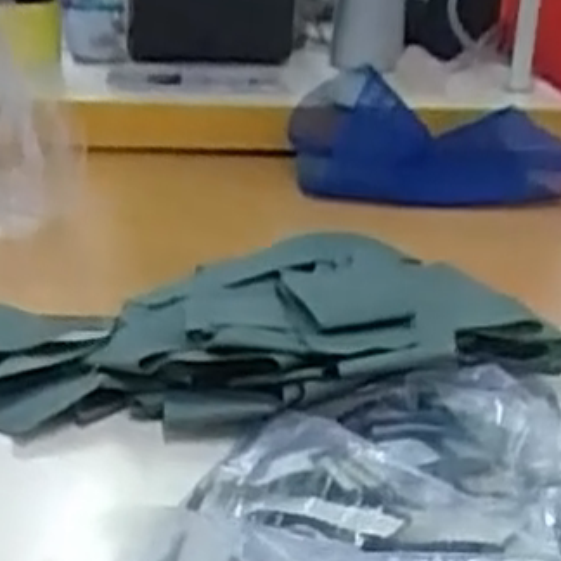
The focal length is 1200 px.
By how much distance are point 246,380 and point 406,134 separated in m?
0.488

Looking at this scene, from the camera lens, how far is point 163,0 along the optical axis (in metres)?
1.054

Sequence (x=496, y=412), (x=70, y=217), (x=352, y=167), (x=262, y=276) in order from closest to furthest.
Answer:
(x=496, y=412) → (x=262, y=276) → (x=70, y=217) → (x=352, y=167)

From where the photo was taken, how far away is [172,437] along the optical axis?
501 mm

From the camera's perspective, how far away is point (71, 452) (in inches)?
19.00

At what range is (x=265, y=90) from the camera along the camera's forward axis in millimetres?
1052

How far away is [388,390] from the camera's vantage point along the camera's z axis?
0.495 m

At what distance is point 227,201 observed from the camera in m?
1.001

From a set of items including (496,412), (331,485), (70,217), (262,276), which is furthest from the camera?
(70,217)

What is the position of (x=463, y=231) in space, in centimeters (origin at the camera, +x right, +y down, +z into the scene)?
(12.9, -3.5, 85.0)

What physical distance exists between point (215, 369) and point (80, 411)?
59mm

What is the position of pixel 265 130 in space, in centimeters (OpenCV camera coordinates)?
(-1.2, -12.2, 97.7)

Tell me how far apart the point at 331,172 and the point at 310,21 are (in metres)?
0.388

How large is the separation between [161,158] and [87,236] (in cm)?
18.3

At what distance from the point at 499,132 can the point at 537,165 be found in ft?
0.211

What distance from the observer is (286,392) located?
495mm

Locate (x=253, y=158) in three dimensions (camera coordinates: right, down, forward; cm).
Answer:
(-2.2, -10.1, 98.7)

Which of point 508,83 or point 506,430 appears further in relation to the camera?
point 508,83

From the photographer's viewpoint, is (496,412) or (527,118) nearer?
(496,412)

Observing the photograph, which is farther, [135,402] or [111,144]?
[111,144]

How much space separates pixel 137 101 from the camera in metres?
0.975

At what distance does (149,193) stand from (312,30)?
1.293ft

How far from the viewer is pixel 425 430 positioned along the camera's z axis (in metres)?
0.486
